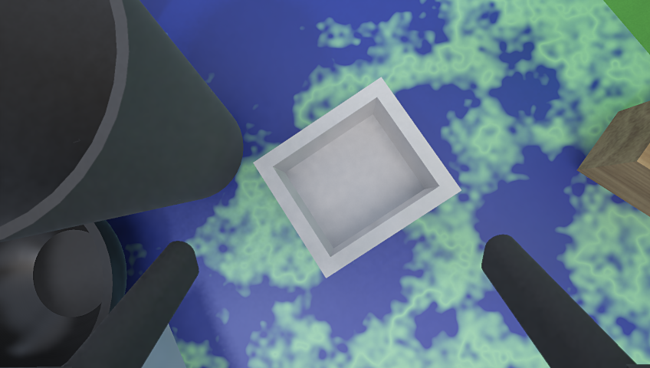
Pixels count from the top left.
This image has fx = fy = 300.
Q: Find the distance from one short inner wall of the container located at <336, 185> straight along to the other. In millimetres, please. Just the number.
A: 61
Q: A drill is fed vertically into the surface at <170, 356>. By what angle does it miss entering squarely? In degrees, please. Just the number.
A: 90
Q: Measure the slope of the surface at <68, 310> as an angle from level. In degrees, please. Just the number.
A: 0
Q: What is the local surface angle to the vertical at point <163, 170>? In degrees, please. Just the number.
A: 7
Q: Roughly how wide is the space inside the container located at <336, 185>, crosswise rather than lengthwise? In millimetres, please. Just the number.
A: 51
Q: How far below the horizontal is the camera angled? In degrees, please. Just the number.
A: 84
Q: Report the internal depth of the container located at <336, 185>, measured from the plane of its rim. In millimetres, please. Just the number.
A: 28
